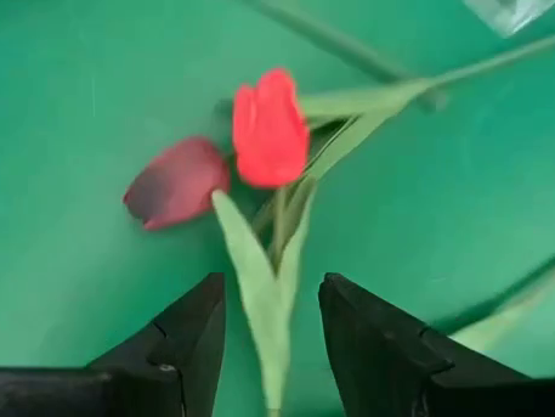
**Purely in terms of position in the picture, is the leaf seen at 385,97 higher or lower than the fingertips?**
higher

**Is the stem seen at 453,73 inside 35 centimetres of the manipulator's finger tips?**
yes

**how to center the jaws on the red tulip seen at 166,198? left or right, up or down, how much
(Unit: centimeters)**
left by 3.5, up by 0.9

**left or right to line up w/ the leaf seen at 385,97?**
right

